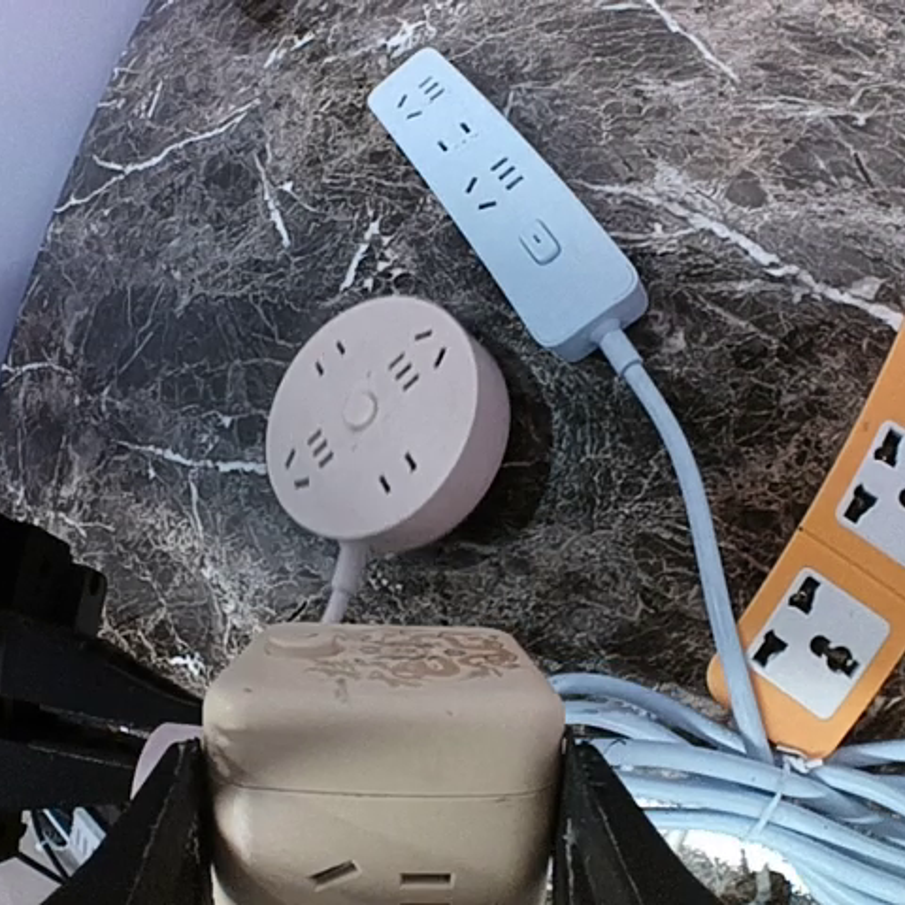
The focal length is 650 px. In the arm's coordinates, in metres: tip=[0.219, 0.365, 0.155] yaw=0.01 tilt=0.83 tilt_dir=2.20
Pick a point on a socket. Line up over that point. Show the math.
Socket: at (542, 246)
Spot straight below the gripper: (399, 781)
Offset right in the image ≈ -0.012 m (measured in the arm's xy plane; from this camera angle, the point appears right of the landing spot)
Offset up in the image ≈ 0.154 m
Image right, in the arm's axes = (cos(yaw), sin(yaw)) = (cos(0.01), sin(0.01)) = (1.000, 0.010)
Image up, in the arm's axes = (-sin(yaw), cos(yaw)) = (-0.010, 1.000)
Move = offset right · image right + offset up · image up = -0.012 · (1.000, 0.010) + 0.154 · (-0.010, 1.000) = (-0.014, 0.154) m
New position = tip + move = (0.219, 0.365) + (-0.014, 0.154) = (0.205, 0.519) m
Distance to move = √((-0.014)² + 0.154²) = 0.155 m
Already lined up (within 0.02 m)? 0.155 ≥ 0.02, so no
